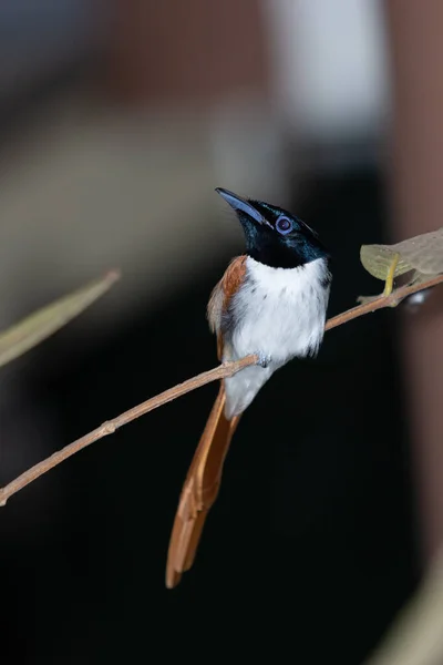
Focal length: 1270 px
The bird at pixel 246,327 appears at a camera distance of 59.5 cm.
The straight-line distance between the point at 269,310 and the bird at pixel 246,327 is 1.3 cm.
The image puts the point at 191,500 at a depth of 53.9 cm.
